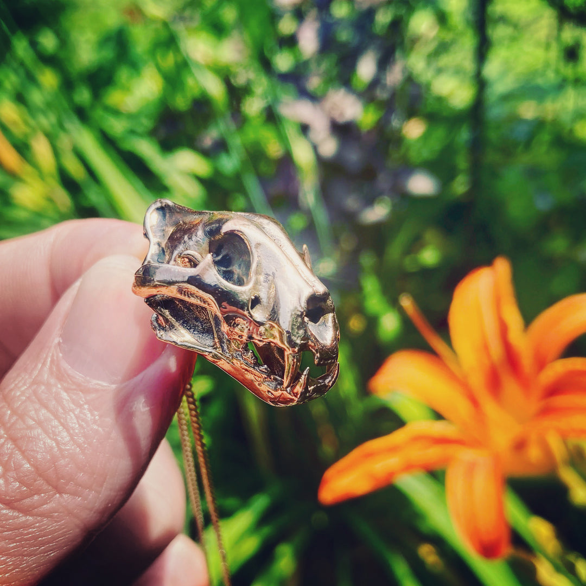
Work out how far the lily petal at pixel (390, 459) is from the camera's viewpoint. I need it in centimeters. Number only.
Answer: 22.6
